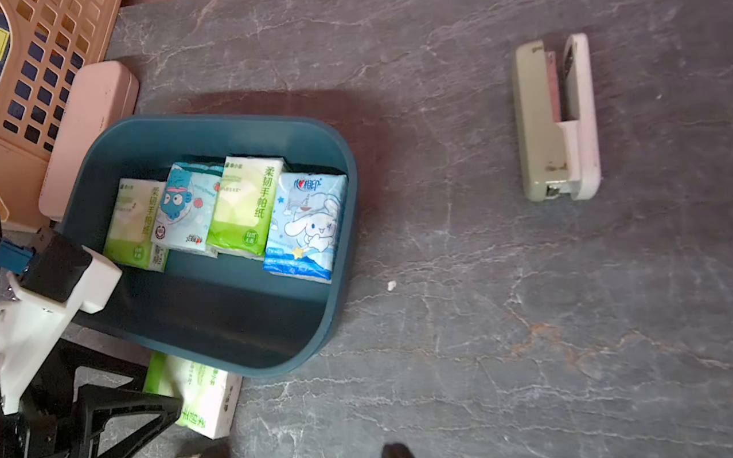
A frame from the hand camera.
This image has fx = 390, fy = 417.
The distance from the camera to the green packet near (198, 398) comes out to 25.9 cm.
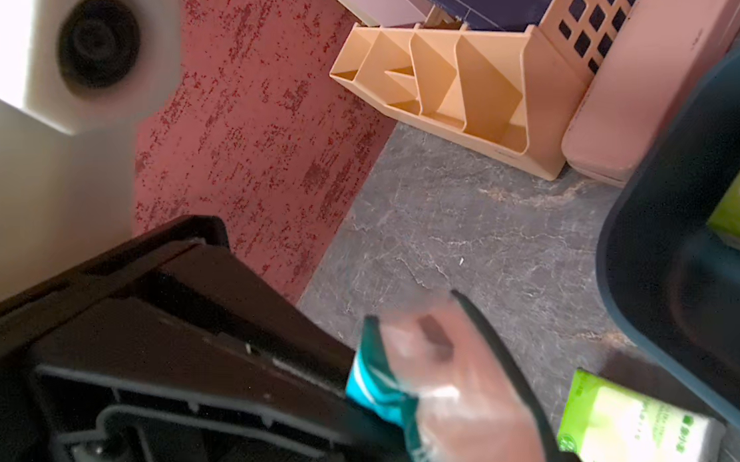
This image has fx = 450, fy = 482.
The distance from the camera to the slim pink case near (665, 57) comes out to 26.6 cm.
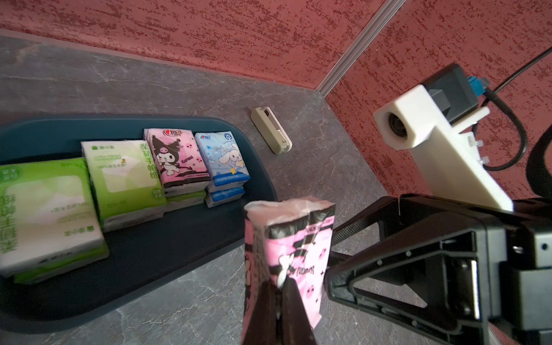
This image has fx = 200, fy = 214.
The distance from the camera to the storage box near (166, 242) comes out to 23.4 cm.
